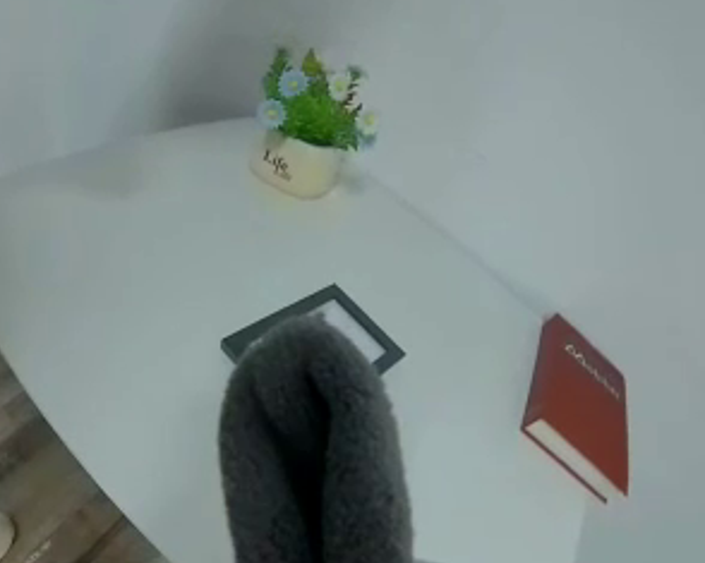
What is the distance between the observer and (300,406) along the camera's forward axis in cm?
7.4

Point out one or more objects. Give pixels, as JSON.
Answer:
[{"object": "dark grey cloth", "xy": [317, 535]}]

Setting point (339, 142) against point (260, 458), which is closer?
point (260, 458)

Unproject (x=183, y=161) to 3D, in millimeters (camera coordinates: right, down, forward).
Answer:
(-233, -177, 491)

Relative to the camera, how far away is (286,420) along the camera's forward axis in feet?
0.240

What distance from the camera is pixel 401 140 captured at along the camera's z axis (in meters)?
0.615

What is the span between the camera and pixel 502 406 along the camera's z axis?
0.392 metres

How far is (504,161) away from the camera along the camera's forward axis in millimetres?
541

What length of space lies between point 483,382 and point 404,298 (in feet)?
0.463

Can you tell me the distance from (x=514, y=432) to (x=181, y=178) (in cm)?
52.1

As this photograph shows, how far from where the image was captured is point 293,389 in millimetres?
74

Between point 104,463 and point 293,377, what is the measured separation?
220mm

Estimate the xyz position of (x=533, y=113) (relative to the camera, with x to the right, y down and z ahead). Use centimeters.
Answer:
(25.4, -24.9, 49.5)

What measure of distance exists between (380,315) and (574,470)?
30.4 centimetres

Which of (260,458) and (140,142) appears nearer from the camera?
(260,458)

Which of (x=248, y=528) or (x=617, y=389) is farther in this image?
(x=617, y=389)

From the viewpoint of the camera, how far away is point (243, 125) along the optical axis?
0.642 metres

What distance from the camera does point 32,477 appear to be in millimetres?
732
